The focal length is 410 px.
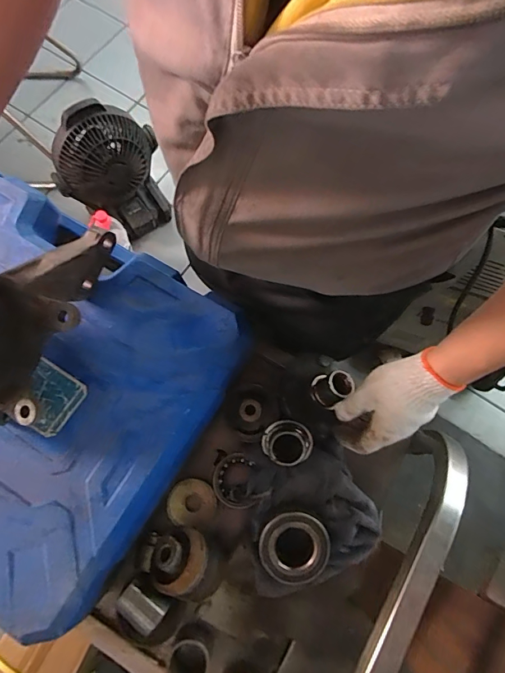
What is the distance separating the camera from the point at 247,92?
0.586ft

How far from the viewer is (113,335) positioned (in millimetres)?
482

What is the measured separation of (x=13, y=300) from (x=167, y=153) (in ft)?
0.710

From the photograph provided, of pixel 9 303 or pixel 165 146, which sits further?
pixel 9 303

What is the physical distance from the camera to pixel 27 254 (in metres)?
0.511

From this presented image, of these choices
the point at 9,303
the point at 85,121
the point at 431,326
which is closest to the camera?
the point at 9,303

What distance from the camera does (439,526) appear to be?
40.7 centimetres

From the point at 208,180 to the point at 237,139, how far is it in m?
0.039

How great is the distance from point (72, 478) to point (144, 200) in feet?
3.959

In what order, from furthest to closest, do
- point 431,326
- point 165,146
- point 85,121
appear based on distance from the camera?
point 85,121, point 431,326, point 165,146

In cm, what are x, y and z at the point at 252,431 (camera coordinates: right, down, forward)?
(0.0, 12.1, 52.4)

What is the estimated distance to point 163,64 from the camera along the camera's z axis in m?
0.227

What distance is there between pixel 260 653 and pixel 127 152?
124.7 cm

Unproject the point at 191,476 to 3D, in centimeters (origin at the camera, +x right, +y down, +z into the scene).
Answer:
(-8.5, 19.5, 57.1)

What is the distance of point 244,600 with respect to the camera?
1.715ft

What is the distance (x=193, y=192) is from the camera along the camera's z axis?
29.8 centimetres

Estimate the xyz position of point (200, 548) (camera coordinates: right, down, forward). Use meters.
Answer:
(-0.060, 0.242, 0.469)

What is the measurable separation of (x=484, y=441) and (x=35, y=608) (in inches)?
50.73

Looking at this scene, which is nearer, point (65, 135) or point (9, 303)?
point (9, 303)

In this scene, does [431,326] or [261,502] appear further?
[431,326]

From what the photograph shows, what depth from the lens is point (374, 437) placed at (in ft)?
1.489

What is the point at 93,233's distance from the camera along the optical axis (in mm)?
468

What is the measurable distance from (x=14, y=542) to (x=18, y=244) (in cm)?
34.6
